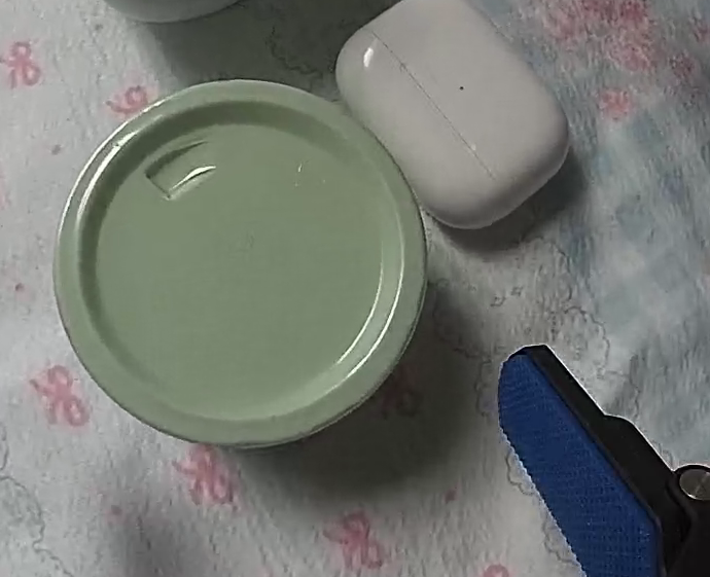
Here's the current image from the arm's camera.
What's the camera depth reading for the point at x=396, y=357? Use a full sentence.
Relative to the camera, the point at x=396, y=357 sits at a depth of 112 millimeters.
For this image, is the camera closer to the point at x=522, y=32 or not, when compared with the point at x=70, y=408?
no
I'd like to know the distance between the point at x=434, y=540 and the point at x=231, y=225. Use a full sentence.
The direct distance between the point at x=434, y=540 and the point at x=231, y=225 works out to 87 millimeters.
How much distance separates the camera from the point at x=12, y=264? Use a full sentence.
Judging by eye, the point at x=12, y=264 is 143 millimeters from the camera.
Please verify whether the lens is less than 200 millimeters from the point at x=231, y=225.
yes
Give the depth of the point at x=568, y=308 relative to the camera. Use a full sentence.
Judging by eye, the point at x=568, y=308 is 153 millimeters from the camera.
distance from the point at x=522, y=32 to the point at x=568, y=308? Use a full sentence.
The 3D distance between the point at x=522, y=32 and the point at x=568, y=308 comes to 75 millimeters.
